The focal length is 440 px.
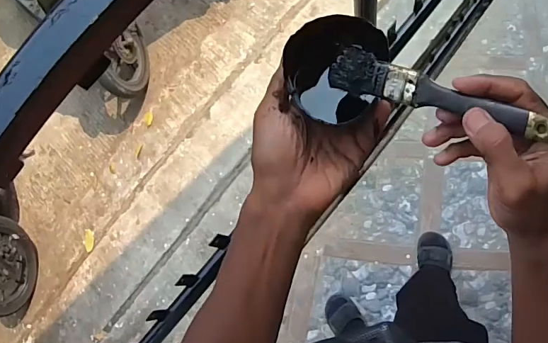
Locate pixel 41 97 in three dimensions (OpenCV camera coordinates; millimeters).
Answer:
(-154, -40, 253)

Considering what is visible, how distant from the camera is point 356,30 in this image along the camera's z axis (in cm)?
32.2

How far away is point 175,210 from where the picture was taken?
5.638 ft

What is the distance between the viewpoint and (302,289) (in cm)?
145.9

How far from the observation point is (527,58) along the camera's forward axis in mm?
1418

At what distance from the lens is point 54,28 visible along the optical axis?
249 millimetres

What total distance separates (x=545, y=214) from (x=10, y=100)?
36.6 cm

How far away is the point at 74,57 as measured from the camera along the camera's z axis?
9.99 inches

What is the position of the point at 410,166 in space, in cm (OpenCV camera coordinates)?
(47.1, -1.0, 147.0)

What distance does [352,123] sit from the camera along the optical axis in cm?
35.5

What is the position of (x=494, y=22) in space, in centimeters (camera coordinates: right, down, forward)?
(89.0, -58.4, 152.8)

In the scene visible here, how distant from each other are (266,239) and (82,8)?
0.21 m

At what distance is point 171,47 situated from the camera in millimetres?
1950

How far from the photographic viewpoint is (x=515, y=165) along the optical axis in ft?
0.81
